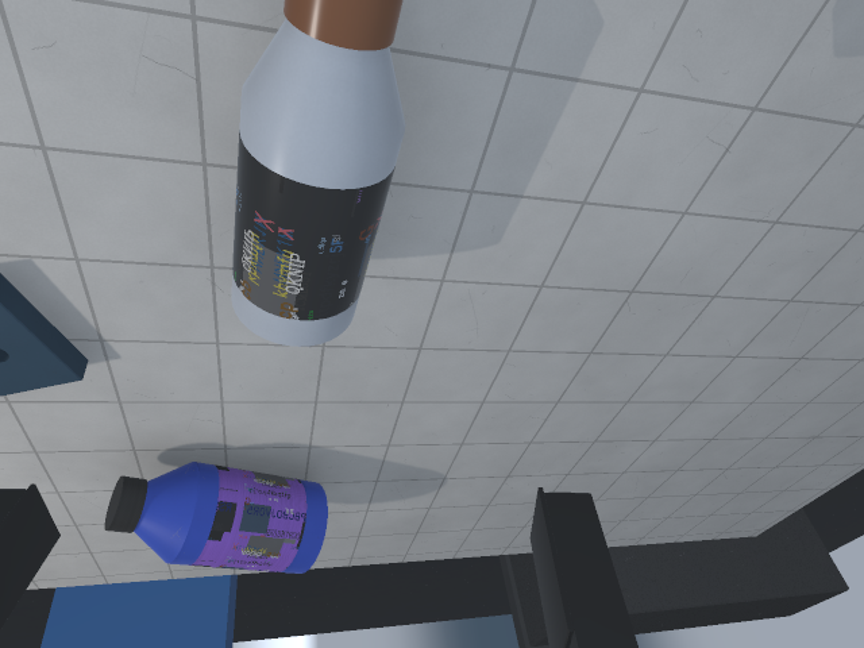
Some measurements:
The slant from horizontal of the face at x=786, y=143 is 0°.
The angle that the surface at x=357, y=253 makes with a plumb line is 49°.
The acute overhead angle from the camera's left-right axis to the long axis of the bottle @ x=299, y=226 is 74°.
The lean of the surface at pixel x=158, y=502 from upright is 13°.
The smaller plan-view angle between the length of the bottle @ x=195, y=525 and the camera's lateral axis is 37°.
